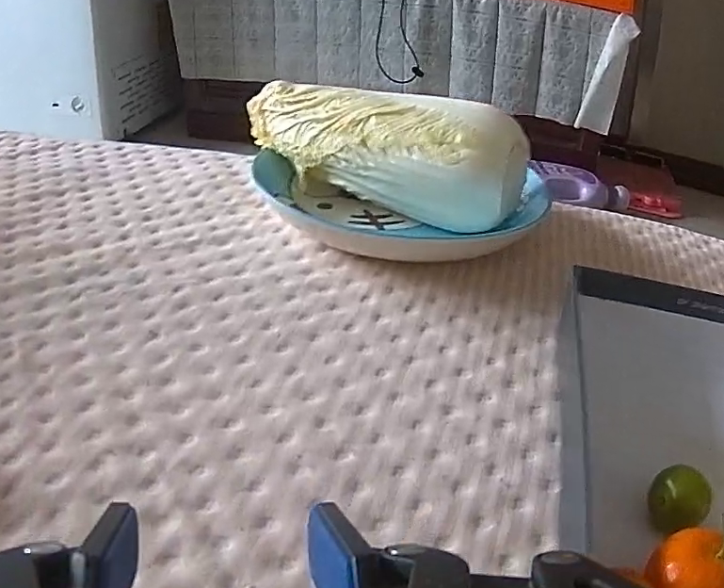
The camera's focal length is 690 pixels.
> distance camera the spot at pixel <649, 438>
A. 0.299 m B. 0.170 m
A.
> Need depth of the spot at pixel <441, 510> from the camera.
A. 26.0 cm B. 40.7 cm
A.
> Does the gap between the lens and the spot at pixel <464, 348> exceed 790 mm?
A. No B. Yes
A.
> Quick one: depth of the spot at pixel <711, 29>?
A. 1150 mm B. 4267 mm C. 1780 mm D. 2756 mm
C.
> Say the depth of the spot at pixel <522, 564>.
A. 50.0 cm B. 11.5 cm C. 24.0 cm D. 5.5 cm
C.
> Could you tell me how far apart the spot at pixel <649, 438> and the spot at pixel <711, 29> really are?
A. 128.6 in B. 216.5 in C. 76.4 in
C.
